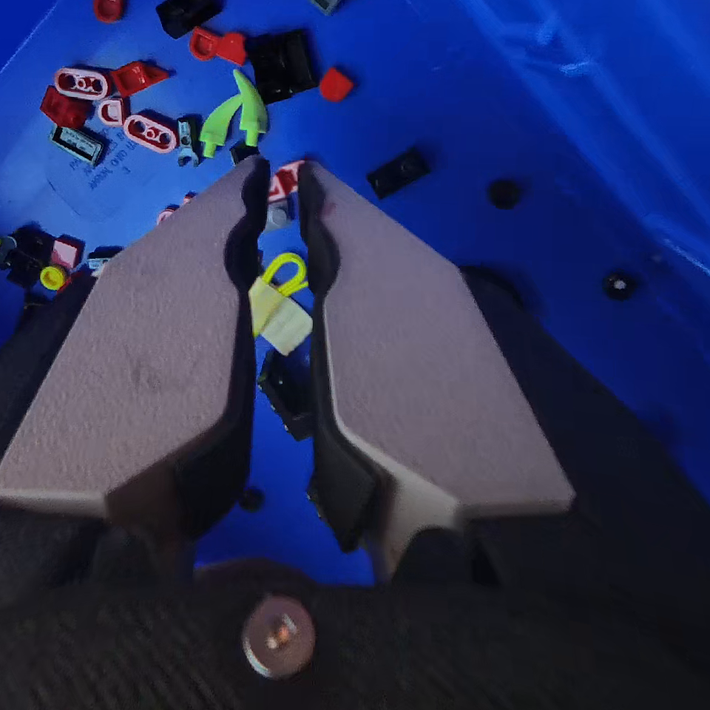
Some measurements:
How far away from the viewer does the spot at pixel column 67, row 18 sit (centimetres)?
I'd estimate 14.0 centimetres.

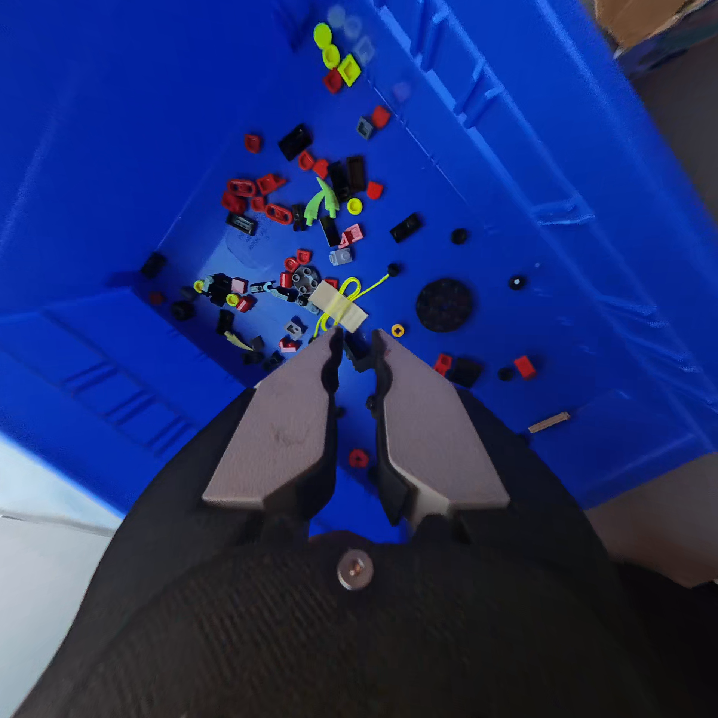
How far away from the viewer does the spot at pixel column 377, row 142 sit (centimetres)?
I'd estimate 15.4 centimetres.

